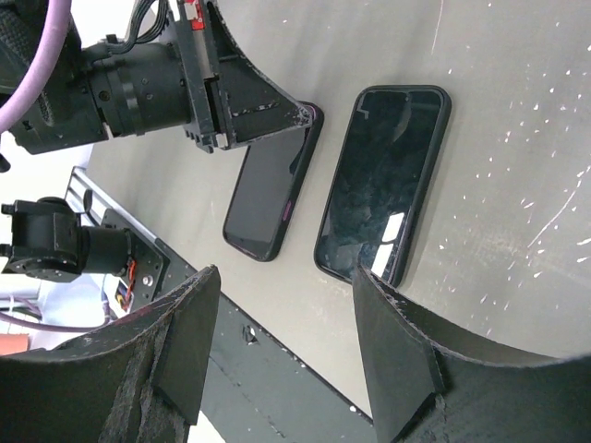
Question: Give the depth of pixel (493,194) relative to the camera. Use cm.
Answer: 22.7 cm.

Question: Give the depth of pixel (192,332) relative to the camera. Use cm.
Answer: 10.5 cm.

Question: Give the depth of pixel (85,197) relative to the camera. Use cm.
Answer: 61.9 cm.

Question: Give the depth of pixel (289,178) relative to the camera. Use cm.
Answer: 32.5 cm.

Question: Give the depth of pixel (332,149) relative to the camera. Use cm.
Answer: 31.1 cm.

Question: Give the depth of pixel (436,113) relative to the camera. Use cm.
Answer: 24.4 cm.

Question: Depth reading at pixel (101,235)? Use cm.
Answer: 46.1 cm.

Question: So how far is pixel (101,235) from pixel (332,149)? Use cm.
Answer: 32.9 cm.

